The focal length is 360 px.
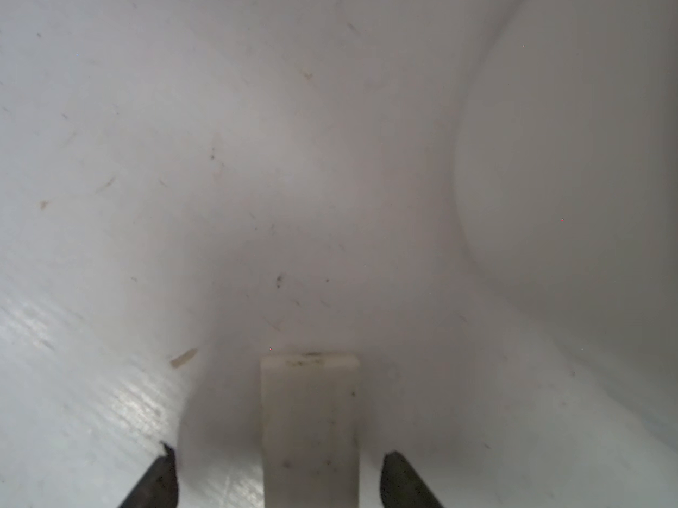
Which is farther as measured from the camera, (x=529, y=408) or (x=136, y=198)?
(x=529, y=408)

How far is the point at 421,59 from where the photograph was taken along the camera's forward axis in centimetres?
9.6

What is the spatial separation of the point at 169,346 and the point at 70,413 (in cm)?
3.2

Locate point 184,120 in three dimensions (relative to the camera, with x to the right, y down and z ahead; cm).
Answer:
(-3.8, -3.1, 8.5)

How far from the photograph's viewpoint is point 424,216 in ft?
0.33

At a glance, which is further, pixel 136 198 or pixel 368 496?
pixel 368 496

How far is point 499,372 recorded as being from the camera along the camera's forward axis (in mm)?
109

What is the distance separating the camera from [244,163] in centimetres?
8.9

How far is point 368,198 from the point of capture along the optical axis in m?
0.10

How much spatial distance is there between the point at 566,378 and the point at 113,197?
130 mm

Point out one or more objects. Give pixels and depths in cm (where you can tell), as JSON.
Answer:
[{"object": "white eraser", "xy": [311, 447], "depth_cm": 9.2}, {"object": "storage box", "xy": [573, 171]}]

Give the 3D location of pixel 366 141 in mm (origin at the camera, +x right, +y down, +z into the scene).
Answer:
(6, -26, 95)

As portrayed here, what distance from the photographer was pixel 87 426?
8.7cm

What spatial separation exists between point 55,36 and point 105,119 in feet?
0.07

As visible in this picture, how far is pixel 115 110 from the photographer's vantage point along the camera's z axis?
0.08 m

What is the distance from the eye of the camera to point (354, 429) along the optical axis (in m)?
0.09

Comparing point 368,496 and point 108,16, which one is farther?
point 368,496

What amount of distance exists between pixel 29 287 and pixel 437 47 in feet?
0.38
